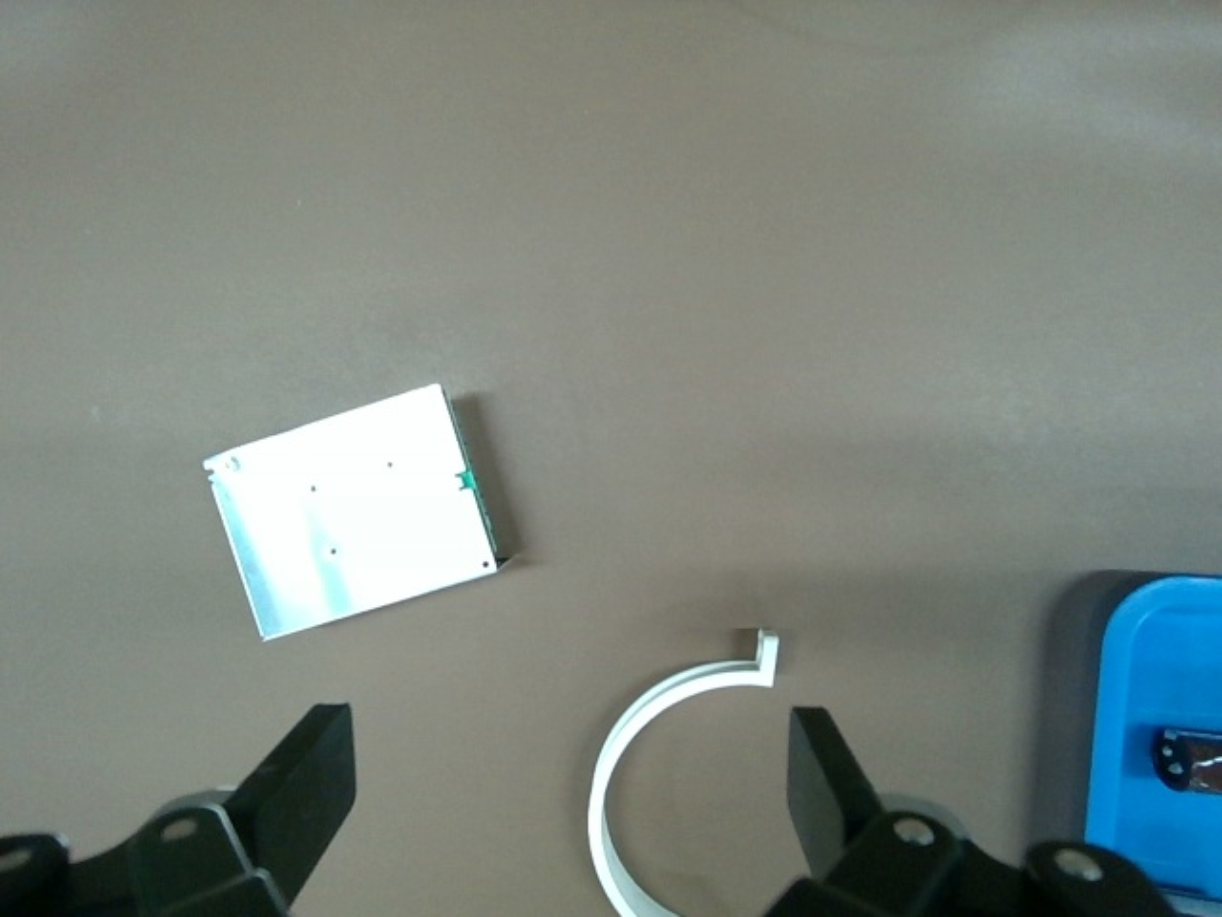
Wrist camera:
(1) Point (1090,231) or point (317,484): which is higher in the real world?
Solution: Point (317,484)
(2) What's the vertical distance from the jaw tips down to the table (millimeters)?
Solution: 240 mm
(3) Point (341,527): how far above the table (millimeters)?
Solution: 37 mm
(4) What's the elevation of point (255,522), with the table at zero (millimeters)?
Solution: 38 mm
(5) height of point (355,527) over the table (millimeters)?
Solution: 37 mm
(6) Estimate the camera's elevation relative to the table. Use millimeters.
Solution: 401 mm
